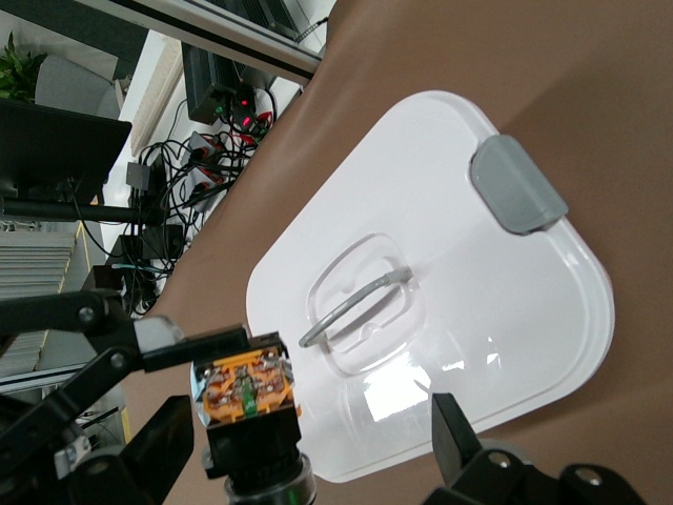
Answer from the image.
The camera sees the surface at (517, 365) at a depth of 24 cm.
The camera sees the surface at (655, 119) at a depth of 32 cm.
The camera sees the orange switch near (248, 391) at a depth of 15 cm.
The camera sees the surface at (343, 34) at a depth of 56 cm.
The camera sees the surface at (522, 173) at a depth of 24 cm.
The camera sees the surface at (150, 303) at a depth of 110 cm.
